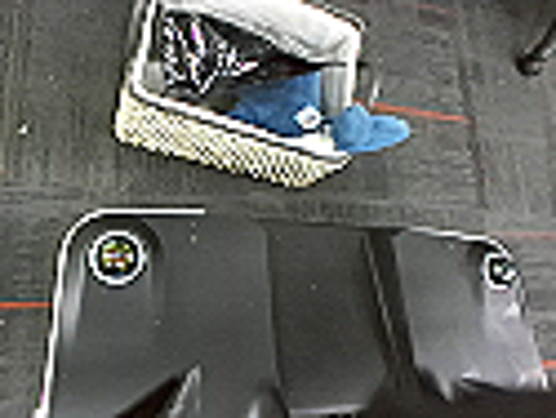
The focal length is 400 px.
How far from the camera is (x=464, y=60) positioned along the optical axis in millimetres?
1165

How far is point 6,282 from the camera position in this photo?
23.01 inches

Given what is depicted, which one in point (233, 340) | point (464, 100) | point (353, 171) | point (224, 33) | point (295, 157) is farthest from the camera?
point (464, 100)

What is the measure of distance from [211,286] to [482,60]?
112.5 cm

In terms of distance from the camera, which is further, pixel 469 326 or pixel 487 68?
pixel 487 68

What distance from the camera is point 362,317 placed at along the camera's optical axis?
0.545 metres

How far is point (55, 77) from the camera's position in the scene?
68.0 centimetres

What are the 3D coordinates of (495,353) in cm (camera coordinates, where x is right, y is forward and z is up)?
(30.6, 57.7, -20.4)

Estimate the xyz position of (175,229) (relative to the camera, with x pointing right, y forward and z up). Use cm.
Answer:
(-11.8, 45.2, -2.3)

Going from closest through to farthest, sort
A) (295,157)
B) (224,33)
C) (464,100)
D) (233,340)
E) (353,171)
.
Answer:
(233,340), (224,33), (295,157), (353,171), (464,100)

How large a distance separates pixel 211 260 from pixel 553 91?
1.330 meters

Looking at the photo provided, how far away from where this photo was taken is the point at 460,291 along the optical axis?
0.592 meters

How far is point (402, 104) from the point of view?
1.027m

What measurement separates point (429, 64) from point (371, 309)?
80.1 centimetres

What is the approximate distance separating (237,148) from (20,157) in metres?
0.361

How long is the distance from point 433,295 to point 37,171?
0.648 meters

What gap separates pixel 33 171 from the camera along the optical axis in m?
0.634

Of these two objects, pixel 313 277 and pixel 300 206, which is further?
pixel 300 206

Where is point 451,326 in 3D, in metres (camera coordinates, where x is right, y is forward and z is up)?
(0.239, 0.564, -0.163)

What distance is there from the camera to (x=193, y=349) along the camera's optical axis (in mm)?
414

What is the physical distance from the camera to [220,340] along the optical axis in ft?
1.410

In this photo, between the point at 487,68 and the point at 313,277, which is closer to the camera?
the point at 313,277

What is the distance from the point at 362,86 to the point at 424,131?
20.6 cm
